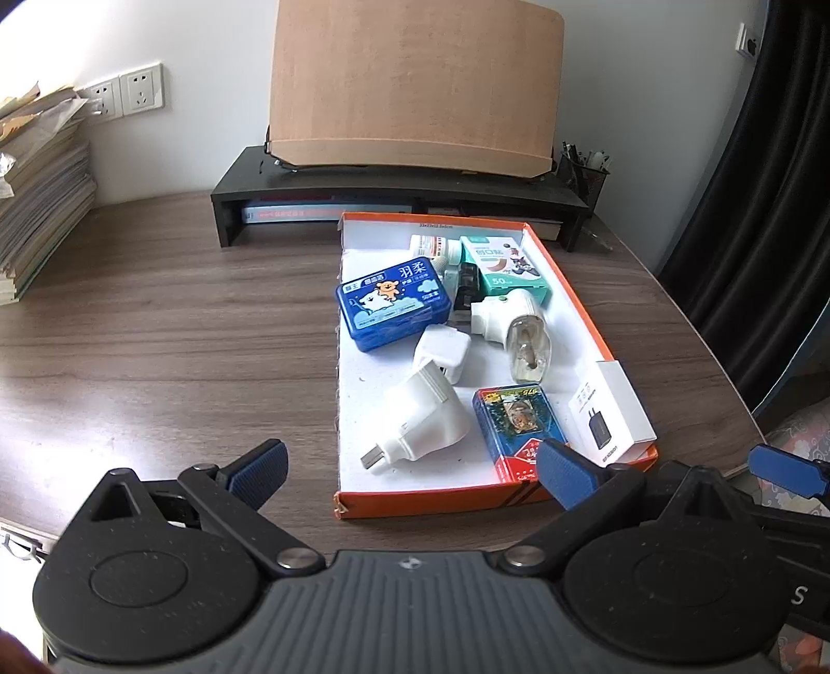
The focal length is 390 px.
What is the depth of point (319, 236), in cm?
46.8
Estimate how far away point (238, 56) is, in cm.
41.6
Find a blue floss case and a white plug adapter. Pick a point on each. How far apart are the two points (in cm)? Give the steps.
Blue floss case: pixel (390, 305), depth ~ 31.8 cm
White plug adapter: pixel (445, 345), depth ~ 31.3 cm
Gap across the image ~ 5.6 cm
Depth gap = 31.8 - 31.3 = 0.5 cm
Straight-line distance = sqrt(gap across the image**2 + depth gap**2) = sqrt(5.6**2 + 0.5**2) = 5.6 cm
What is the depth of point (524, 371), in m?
0.308
